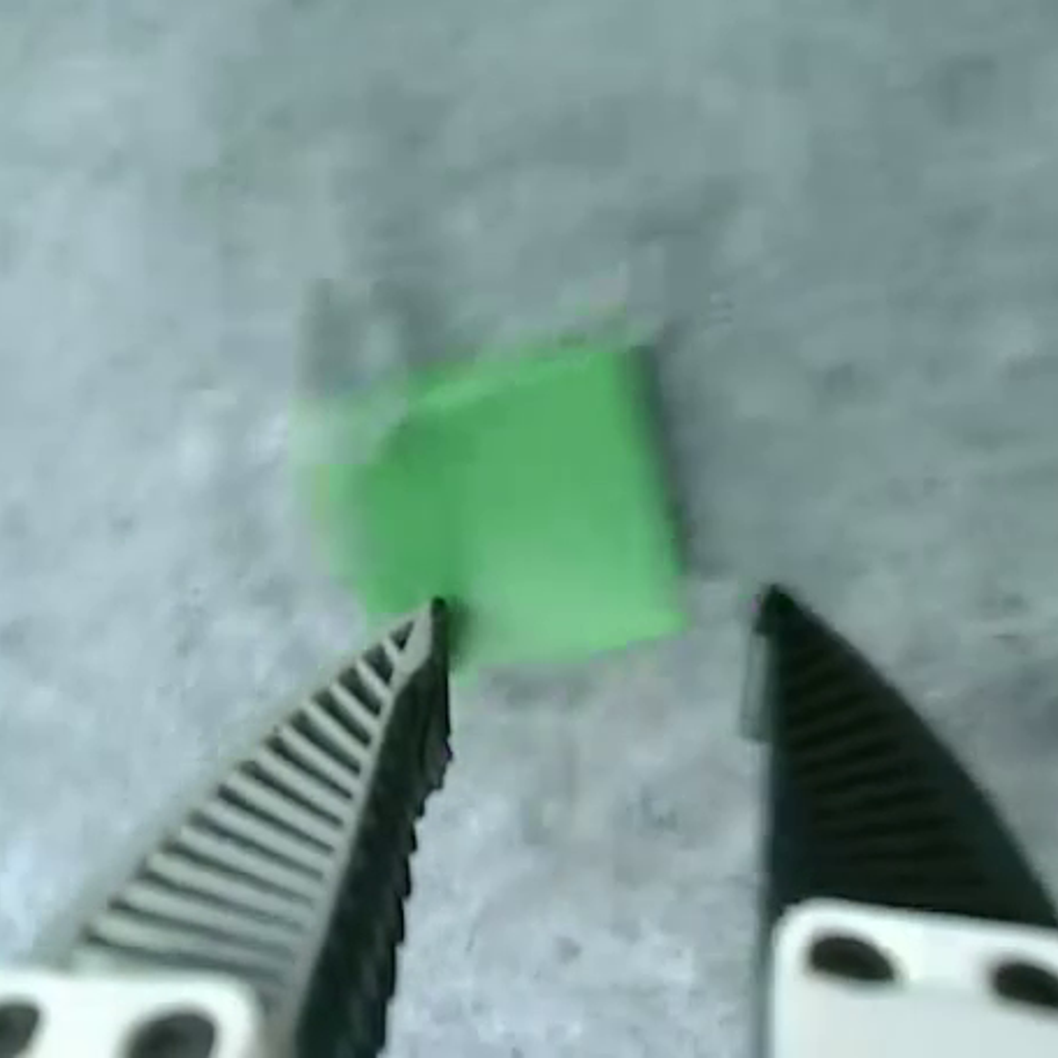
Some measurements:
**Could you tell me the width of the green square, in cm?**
4.0

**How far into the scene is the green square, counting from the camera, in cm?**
11.8

